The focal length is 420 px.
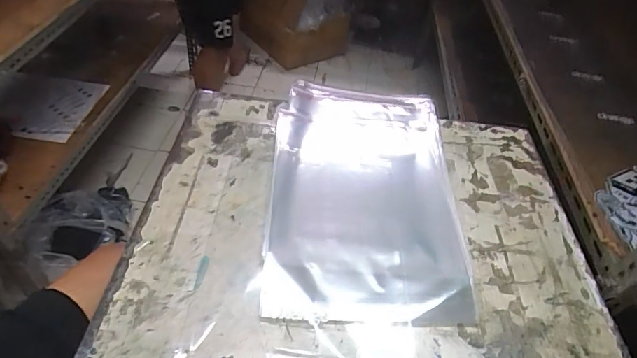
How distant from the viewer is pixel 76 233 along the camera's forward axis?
4.254 feet

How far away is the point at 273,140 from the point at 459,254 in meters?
0.381

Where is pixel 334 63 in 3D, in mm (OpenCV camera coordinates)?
(84, -621, 2254)

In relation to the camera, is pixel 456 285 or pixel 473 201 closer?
pixel 456 285

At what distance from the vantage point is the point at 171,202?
0.669 metres

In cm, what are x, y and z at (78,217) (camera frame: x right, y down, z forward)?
(-73.5, 11.9, 128.5)

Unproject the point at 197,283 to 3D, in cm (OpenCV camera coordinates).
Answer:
(-16.7, 14.4, 58.0)

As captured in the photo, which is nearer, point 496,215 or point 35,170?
point 496,215

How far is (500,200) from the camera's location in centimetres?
75.0

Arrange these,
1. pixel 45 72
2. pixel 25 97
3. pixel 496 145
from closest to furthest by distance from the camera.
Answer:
pixel 496 145
pixel 25 97
pixel 45 72

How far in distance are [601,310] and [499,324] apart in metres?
0.166

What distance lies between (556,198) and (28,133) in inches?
54.75

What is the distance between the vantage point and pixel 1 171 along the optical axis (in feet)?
3.525

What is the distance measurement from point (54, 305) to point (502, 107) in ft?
4.925

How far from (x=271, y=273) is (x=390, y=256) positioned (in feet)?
0.595

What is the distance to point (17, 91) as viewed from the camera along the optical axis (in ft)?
4.492

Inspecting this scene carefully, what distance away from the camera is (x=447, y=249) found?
665 millimetres

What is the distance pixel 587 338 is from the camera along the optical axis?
0.578 meters

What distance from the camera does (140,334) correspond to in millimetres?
525

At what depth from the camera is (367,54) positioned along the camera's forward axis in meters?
2.339

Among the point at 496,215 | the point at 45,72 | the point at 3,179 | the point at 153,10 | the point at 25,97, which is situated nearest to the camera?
the point at 496,215

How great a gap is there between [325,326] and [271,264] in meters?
0.118

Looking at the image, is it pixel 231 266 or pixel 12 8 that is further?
pixel 12 8
